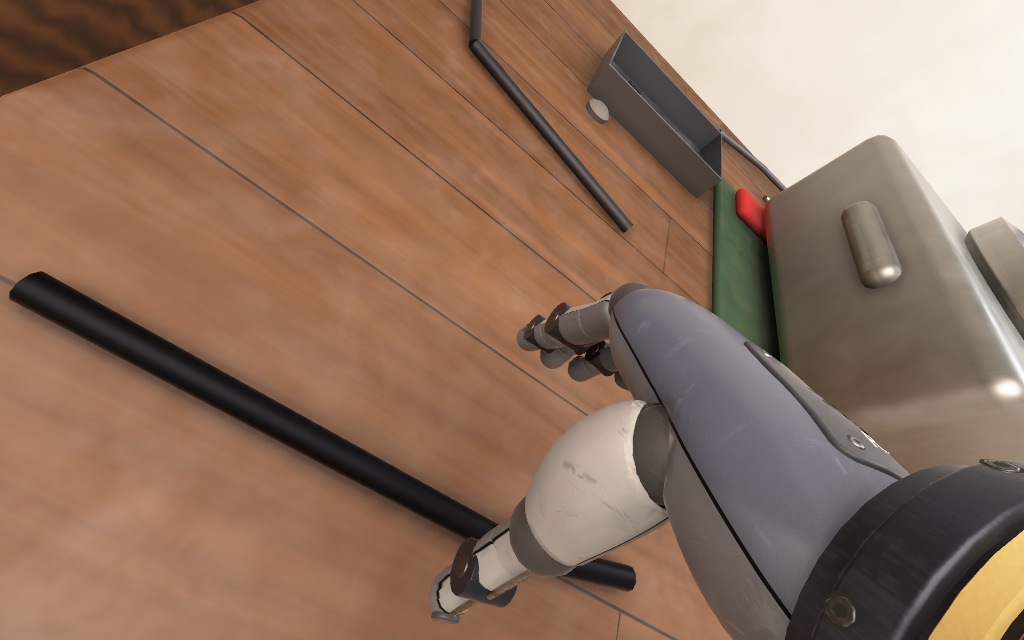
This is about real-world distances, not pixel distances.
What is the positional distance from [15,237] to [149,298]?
0.061 metres

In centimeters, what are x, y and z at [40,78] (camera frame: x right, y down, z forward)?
(-44.1, -22.6, 39.8)

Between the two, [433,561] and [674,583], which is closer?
[433,561]

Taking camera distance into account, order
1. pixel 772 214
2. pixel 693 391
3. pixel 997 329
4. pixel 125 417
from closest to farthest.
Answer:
pixel 693 391 → pixel 125 417 → pixel 997 329 → pixel 772 214

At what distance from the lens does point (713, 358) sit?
0.095m

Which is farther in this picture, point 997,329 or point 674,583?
point 997,329

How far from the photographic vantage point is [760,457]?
0.073 metres

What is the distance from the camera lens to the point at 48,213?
0.736 ft

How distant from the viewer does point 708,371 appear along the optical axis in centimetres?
9.2

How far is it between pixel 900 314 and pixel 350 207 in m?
0.566

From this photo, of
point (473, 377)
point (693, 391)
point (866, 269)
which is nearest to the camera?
point (693, 391)

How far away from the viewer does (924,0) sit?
1507 mm

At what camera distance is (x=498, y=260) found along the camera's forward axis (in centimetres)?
39.9

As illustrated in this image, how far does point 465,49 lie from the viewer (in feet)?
1.692

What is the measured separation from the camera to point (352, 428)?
0.266 metres

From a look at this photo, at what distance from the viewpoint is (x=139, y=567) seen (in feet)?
0.627

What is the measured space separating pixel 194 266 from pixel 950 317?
2.108 ft

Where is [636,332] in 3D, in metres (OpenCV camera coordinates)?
(0.034, 0.003, 0.115)

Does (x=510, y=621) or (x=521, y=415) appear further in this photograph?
(x=521, y=415)

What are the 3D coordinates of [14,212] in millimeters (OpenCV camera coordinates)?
(-253, -55, 217)

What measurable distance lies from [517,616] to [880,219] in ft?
2.070

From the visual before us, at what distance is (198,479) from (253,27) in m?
0.352

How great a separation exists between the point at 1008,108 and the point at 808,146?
639mm
